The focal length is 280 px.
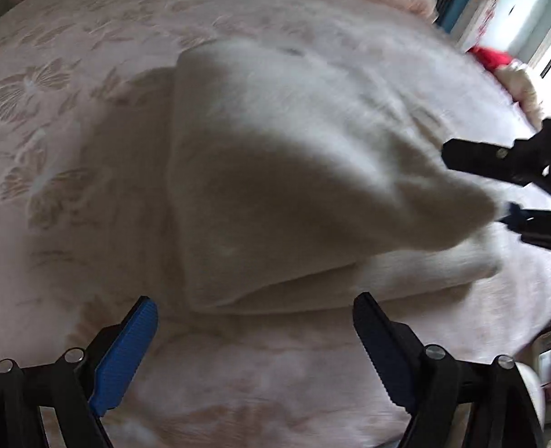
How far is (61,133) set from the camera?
0.625 ft

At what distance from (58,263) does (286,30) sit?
439 mm

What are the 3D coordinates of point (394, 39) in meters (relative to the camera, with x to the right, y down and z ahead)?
(0.302, -0.445, 0.531)

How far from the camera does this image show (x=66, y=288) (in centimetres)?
13.6

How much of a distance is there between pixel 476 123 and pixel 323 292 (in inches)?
18.83

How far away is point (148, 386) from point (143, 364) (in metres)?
0.014

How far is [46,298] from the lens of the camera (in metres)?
0.127

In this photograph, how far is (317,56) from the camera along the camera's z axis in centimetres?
33.4

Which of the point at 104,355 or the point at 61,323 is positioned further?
the point at 61,323

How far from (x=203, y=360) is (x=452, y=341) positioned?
0.611ft

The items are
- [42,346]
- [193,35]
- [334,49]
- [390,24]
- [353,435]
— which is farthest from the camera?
[390,24]

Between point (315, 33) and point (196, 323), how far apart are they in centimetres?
46.9

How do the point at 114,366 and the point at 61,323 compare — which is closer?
the point at 114,366

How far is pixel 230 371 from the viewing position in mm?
142

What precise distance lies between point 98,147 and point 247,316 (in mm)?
180

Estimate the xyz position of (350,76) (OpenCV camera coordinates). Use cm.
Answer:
(9.6, -18.0, 30.5)

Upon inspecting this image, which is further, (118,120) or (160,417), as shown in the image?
(118,120)

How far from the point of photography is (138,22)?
316mm

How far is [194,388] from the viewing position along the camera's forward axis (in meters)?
0.132

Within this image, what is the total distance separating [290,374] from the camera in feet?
0.486

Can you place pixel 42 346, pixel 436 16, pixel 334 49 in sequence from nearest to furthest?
pixel 42 346 < pixel 334 49 < pixel 436 16

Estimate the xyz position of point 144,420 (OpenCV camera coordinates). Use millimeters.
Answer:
(-70, 110, 115)

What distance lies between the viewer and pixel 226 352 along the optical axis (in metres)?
0.147
